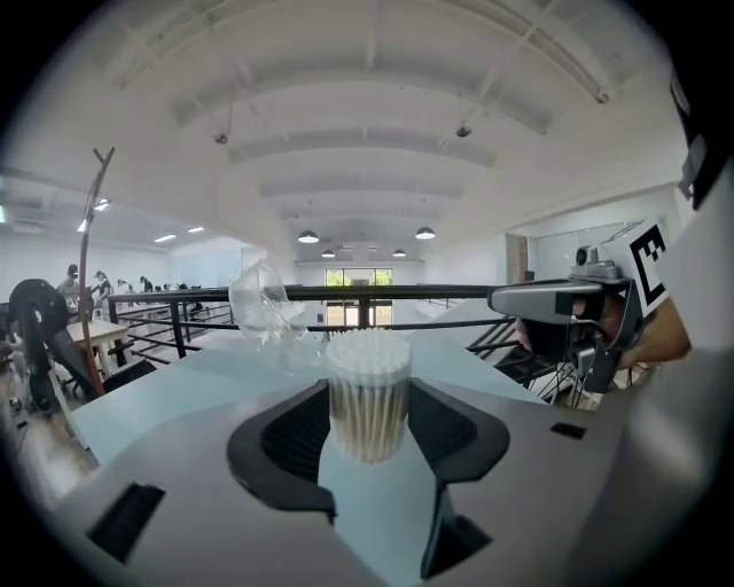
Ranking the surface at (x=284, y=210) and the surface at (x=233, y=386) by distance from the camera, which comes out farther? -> The farther one is the surface at (x=284, y=210).
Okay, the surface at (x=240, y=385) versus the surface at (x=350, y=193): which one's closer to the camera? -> The surface at (x=240, y=385), it seems.
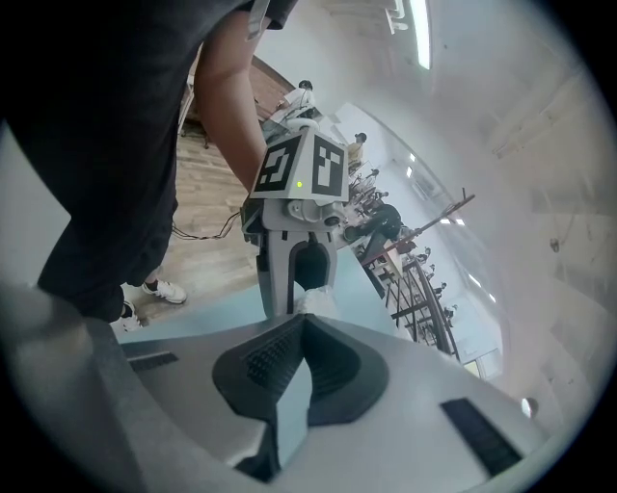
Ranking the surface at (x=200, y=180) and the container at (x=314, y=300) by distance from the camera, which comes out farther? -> The farther one is the surface at (x=200, y=180).
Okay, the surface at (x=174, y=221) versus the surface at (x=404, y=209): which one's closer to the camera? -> The surface at (x=174, y=221), it seems.
